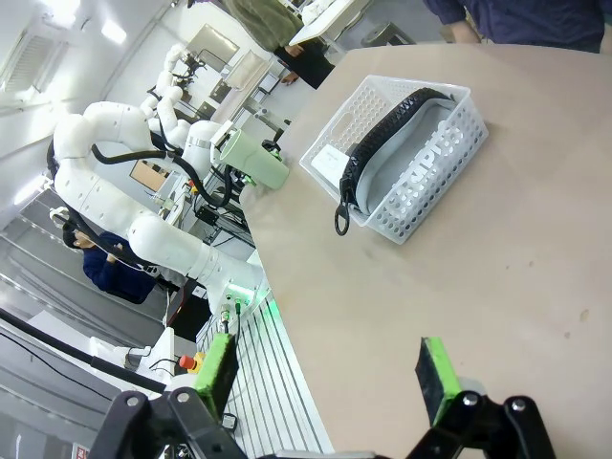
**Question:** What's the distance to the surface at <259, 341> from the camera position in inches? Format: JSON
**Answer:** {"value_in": 36.1}

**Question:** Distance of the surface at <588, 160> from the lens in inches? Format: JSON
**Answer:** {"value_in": 9.8}

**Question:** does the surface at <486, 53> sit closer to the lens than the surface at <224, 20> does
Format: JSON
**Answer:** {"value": true}

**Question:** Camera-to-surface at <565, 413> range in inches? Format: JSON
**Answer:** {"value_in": 7.4}

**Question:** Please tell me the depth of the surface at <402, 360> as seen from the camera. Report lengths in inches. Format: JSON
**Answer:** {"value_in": 14.4}

